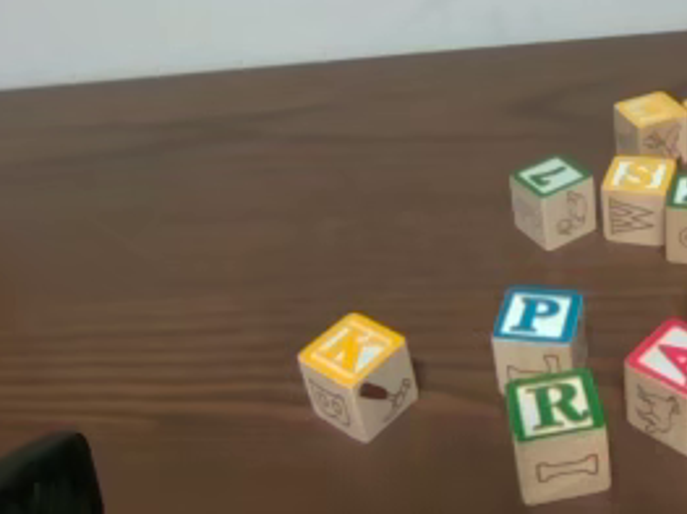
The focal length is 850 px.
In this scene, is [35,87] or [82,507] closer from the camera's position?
[82,507]

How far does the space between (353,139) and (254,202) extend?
0.257 ft

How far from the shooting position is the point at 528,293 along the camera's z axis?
0.323 metres

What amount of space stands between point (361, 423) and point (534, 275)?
4.41 inches

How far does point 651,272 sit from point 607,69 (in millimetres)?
218

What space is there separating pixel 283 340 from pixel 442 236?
0.309 feet

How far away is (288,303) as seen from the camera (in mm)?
404

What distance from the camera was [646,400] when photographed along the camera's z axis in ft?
0.935

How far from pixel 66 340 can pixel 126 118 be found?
0.241 metres

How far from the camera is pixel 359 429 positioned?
0.321 m

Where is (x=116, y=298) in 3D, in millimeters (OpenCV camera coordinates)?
(-106, 19, 438)

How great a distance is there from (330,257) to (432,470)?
0.481ft

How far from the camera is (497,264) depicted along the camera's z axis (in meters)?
0.393

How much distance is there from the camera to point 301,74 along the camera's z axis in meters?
0.626

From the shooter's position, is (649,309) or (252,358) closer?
(649,309)

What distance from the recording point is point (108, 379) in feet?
1.275

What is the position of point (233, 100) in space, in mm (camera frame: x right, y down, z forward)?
(-74, -110, 609)

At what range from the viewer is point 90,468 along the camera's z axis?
0.105m

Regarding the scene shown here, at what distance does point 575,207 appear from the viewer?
384 mm

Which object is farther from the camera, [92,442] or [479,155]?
[479,155]

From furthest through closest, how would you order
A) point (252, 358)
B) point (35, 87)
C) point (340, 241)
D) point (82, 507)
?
point (35, 87), point (340, 241), point (252, 358), point (82, 507)

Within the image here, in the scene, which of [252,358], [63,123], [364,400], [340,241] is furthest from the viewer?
[63,123]

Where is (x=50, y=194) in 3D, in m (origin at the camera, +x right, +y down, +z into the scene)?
(-0.171, -0.039, 0.545)
